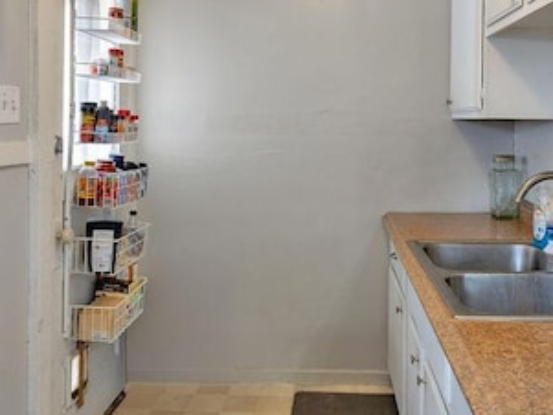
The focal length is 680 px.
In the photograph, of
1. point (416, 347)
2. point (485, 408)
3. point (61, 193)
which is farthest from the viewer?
point (61, 193)

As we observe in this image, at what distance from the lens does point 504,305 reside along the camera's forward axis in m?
1.98

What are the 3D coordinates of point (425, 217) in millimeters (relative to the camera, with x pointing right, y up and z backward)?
(698, -46, -3152)

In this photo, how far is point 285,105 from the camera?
332cm

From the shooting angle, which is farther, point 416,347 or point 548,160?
point 548,160

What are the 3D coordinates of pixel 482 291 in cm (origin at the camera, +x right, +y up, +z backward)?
(60, -24, -197)

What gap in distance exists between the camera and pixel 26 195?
85.8 inches

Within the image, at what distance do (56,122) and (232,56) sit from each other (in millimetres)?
1195

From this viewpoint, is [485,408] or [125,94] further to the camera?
[125,94]

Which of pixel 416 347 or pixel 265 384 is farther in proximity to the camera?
pixel 265 384

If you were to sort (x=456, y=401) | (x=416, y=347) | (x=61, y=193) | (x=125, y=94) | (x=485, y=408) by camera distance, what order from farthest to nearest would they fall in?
(x=125, y=94), (x=61, y=193), (x=416, y=347), (x=456, y=401), (x=485, y=408)

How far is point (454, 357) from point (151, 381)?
95.4 inches

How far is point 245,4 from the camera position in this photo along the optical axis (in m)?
3.28

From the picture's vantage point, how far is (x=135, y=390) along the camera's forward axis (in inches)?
133

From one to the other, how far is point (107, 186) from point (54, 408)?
31.2 inches

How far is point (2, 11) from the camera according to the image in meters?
1.97

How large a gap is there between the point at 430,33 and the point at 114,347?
6.82ft

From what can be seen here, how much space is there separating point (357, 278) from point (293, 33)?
1.23m

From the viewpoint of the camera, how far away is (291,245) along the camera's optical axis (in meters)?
3.38

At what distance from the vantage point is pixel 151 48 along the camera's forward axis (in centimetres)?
331

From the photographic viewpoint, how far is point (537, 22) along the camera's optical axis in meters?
2.13

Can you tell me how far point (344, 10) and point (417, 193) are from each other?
96cm

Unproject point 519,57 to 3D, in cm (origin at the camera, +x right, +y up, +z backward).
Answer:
(90, 56, -246)
